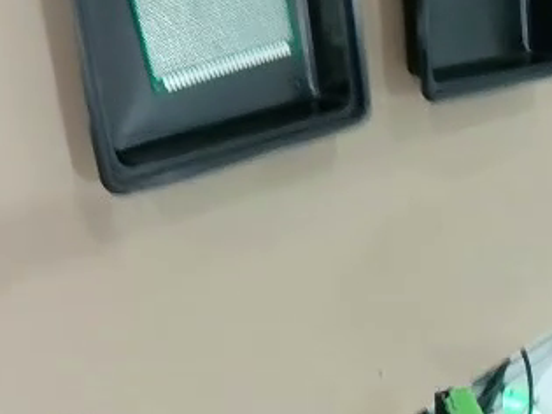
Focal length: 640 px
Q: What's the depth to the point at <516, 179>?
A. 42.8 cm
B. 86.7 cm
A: A
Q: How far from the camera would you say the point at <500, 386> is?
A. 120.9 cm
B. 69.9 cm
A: B
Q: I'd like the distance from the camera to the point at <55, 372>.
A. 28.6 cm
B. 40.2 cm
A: A
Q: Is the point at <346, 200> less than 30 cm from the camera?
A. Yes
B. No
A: B
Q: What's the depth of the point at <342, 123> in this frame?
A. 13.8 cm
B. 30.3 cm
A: B
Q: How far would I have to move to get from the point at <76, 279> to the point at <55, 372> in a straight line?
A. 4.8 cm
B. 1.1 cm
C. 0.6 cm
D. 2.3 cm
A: A
